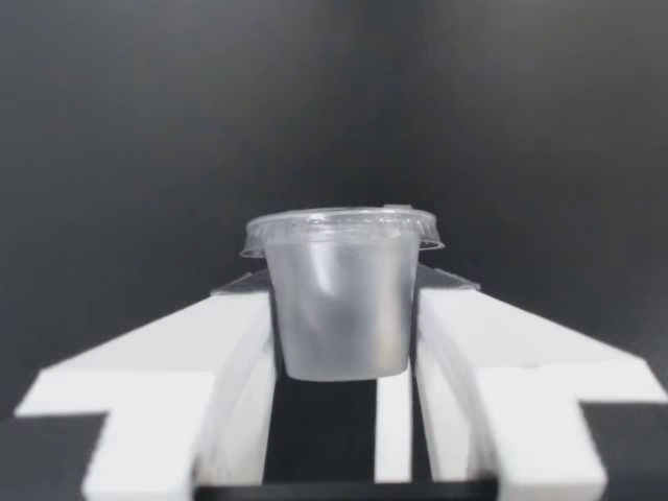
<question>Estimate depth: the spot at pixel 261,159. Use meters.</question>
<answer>0.209 meters</answer>
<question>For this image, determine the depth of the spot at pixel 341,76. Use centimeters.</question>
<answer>22.2 centimeters</answer>
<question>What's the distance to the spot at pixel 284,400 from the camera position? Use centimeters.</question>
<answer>17.7 centimeters</answer>
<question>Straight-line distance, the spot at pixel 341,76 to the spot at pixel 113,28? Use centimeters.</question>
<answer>8.2 centimeters</answer>
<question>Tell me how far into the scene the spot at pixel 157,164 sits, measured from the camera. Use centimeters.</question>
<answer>20.9 centimeters</answer>
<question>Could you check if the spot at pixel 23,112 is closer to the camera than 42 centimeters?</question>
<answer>Yes</answer>
